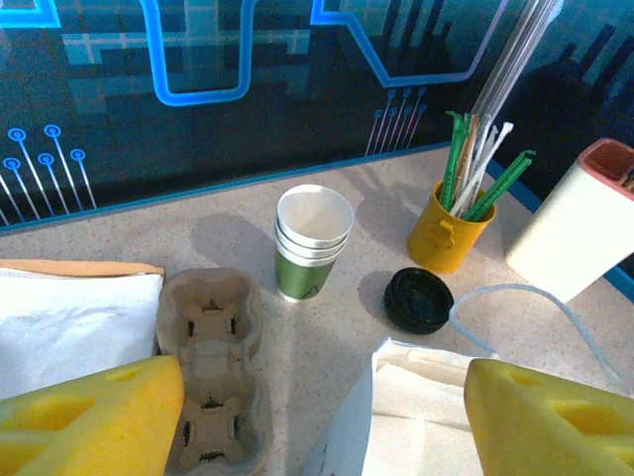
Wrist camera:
(1) Estimate the extra distance from the camera to the round black lid seen at (419,298) compared with the takeout coffee cups seen at (313,243). A rough figure will do.
Solution: around 12 cm
(2) Estimate the extra distance from the camera to point (224,110) compared with the pulp cup carrier seen at (211,367). A rough figure will do.
Solution: around 21 cm
(3) Estimate the extra distance from the camera to point (573,337) compared with point (296,368). A rough figure will do.
Solution: around 10 cm
(4) Estimate the extra distance from the camera to point (539,101) compared with point (301,108). A rough figure will do.
Solution: around 11 cm
(5) How long would a straight line from the takeout coffee cups seen at (313,243) to the round black lid seen at (419,298) be? A rough figure will do.
Solution: around 20 cm
